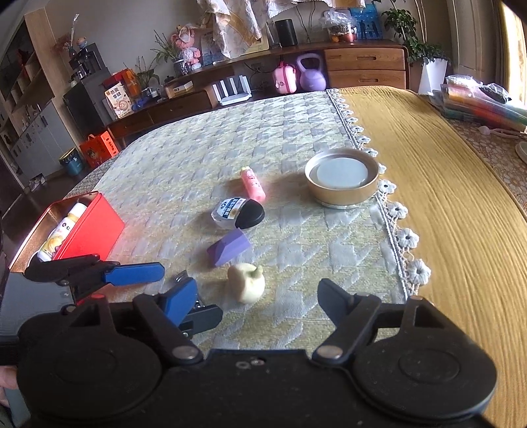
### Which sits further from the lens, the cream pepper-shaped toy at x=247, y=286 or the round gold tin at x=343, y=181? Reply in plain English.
The round gold tin is the more distant one.

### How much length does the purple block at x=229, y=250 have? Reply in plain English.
It measures roughly 3.7 centimeters.

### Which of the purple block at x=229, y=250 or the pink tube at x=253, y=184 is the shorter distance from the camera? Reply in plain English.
That's the purple block.

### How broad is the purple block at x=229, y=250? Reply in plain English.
Best guess: 2.0 centimeters.

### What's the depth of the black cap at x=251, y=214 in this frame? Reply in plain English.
Looks like 23.2 centimeters.

